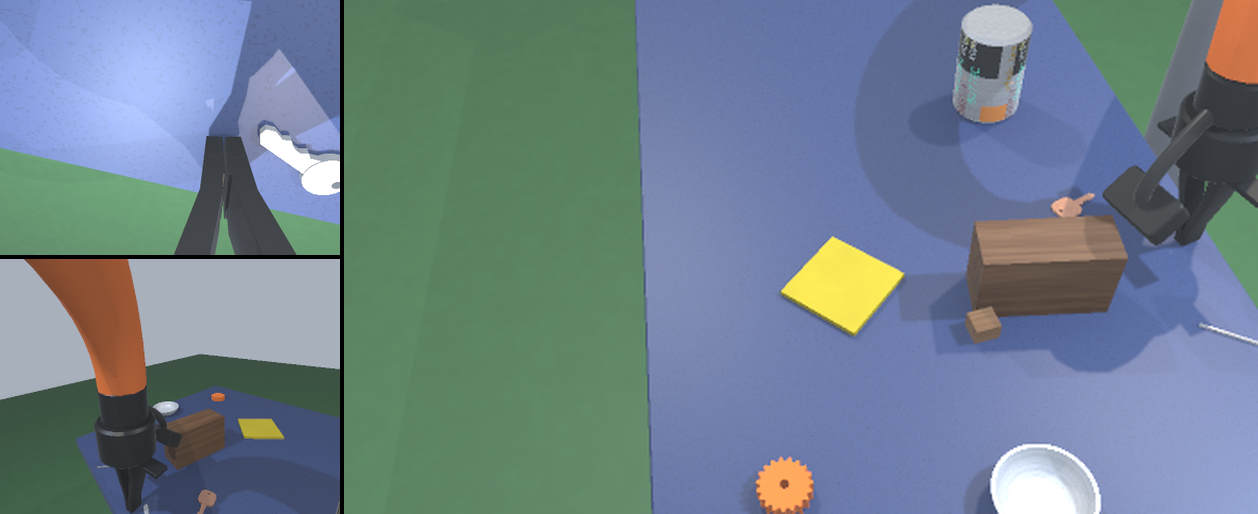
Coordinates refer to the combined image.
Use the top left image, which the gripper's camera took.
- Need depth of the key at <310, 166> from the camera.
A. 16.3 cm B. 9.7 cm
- B
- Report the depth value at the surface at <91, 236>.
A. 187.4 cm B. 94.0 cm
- A
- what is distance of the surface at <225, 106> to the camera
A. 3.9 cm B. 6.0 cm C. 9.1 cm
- C
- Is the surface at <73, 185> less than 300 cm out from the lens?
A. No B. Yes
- B
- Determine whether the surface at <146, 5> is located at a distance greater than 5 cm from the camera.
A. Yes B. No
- A
